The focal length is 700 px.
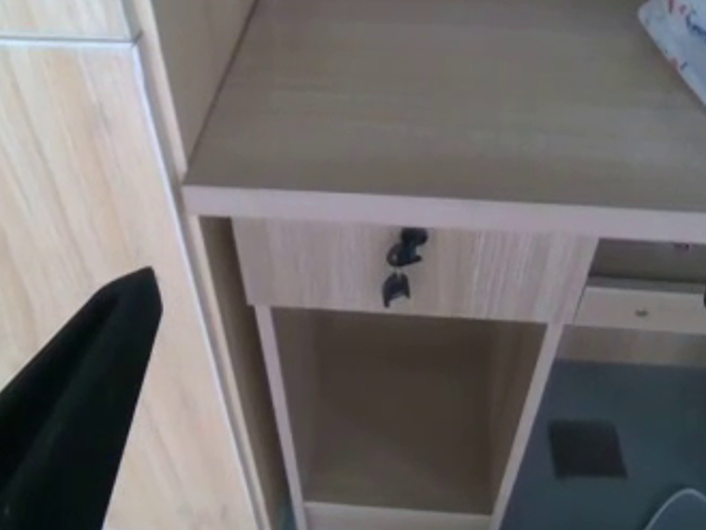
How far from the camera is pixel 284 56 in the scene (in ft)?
2.04

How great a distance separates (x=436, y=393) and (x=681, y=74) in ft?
1.84

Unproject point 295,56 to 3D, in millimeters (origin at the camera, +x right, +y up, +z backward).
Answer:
(-49, 177, -622)

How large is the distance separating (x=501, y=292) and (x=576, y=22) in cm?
27.8

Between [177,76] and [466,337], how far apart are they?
695 mm

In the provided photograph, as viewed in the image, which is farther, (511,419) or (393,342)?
(393,342)

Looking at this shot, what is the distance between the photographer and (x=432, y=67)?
612 mm

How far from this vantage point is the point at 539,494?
3.287 ft

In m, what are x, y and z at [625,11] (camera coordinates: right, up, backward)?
(0.258, 0.237, -0.679)

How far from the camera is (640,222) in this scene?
492 mm

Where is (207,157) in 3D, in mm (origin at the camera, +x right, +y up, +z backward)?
(-106, 77, -525)

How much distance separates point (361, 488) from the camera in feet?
2.97

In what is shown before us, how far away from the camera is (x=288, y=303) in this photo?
0.60 m

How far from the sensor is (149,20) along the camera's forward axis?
0.44 meters

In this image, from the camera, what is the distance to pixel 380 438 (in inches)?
37.55

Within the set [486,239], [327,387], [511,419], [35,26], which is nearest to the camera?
[35,26]

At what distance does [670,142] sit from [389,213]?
22.8 centimetres

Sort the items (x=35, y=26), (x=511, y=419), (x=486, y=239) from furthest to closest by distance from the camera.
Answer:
(x=511, y=419) > (x=486, y=239) > (x=35, y=26)

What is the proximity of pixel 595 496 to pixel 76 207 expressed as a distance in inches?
32.51

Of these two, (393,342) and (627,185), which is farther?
(393,342)

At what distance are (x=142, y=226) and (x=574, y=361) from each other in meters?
0.83

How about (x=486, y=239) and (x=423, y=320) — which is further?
(x=423, y=320)

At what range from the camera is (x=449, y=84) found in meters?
0.59
